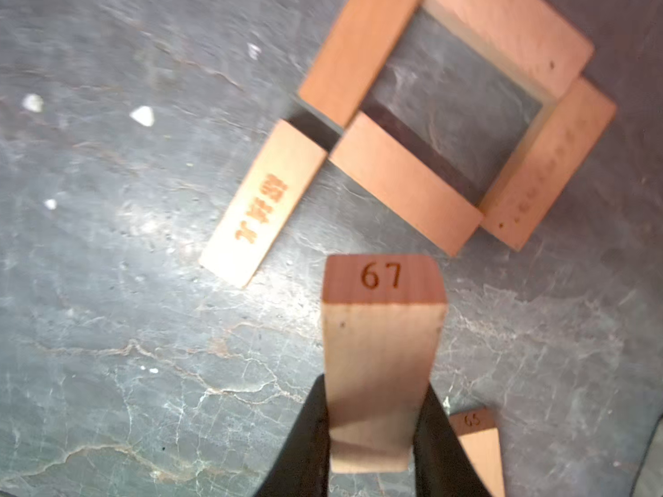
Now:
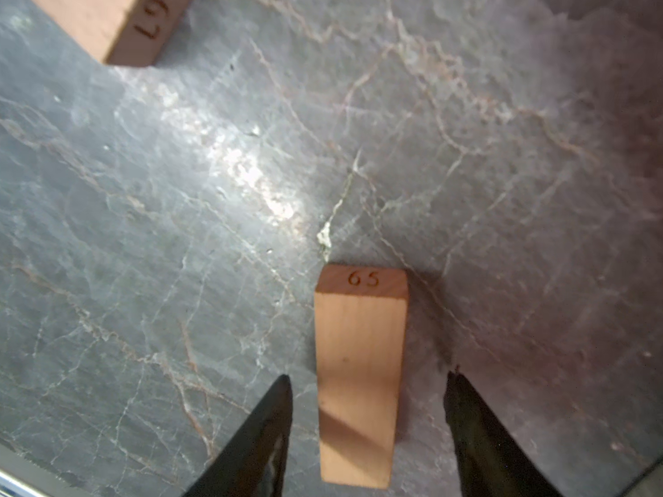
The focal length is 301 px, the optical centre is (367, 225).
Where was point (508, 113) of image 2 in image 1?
[516, 335]
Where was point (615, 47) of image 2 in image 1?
[549, 304]
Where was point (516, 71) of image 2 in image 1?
[515, 321]
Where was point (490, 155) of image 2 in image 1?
[512, 351]
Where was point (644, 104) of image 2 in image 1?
[567, 319]
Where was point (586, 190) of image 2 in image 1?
[556, 353]
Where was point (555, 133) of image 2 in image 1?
[536, 336]
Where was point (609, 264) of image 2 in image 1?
[577, 378]
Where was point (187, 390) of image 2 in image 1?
out of view
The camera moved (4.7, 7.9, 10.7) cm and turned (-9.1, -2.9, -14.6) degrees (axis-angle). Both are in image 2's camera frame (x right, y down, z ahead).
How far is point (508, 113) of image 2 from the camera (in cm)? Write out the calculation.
In image 1: (516, 335)
Lens distortion: small, but non-square pixels can throw off triangulation
Depth by eye ≈ 7.4 cm
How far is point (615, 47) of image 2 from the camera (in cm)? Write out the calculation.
In image 1: (549, 304)
Lens distortion: small, but non-square pixels can throw off triangulation
Depth by eye ≈ 6.7 cm
